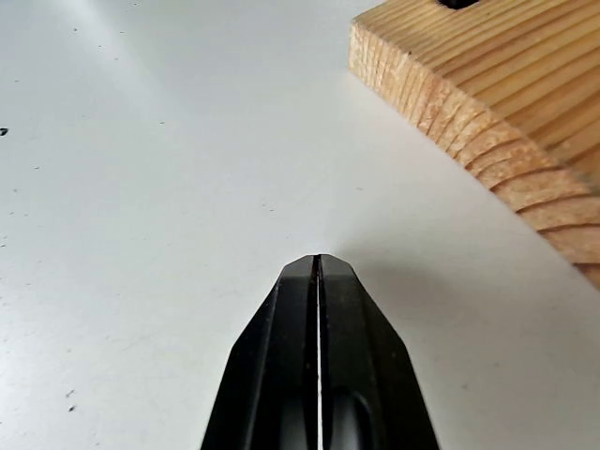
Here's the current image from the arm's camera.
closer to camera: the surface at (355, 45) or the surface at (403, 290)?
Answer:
surface at (403, 290)
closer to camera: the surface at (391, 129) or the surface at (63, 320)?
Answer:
surface at (63, 320)
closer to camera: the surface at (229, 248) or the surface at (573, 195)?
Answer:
surface at (573, 195)
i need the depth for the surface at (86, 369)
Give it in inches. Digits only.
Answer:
3.7
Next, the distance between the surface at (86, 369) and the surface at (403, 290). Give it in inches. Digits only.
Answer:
4.3
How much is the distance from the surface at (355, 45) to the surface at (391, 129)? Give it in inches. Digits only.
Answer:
1.9
